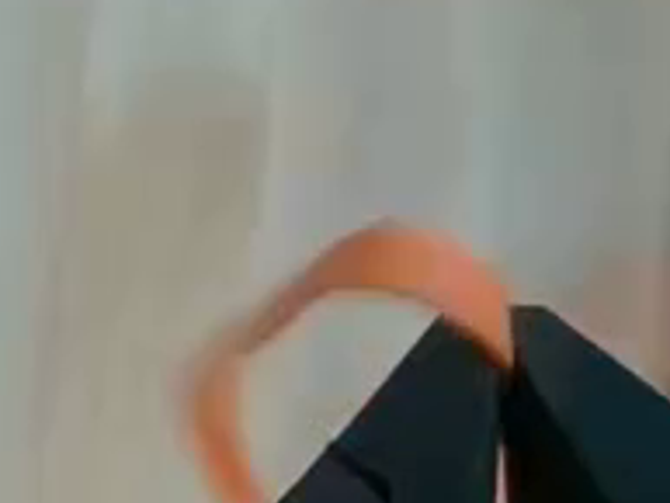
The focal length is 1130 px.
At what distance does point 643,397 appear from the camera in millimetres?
84

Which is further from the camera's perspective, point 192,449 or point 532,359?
point 192,449

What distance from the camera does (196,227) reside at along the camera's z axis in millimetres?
239

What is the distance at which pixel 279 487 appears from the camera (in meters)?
0.231

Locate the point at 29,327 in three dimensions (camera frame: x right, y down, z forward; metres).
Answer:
(-0.064, 0.016, 0.246)

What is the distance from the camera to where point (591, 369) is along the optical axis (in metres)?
0.090

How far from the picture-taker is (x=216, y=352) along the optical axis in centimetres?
23.6

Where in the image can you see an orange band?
(314, 334)

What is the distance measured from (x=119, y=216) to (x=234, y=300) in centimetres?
3.1

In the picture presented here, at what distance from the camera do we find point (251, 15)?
0.784ft

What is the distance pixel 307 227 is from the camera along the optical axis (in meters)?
0.233

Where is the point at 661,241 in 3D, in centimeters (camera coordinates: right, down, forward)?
(6.4, -0.2, 21.7)

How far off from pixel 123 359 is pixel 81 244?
2.6 cm

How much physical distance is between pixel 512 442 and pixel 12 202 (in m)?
0.180

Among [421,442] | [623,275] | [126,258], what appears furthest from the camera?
[126,258]

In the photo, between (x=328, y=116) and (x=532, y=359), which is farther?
(x=328, y=116)

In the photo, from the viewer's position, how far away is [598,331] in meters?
0.219

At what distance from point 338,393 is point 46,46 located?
0.325 ft
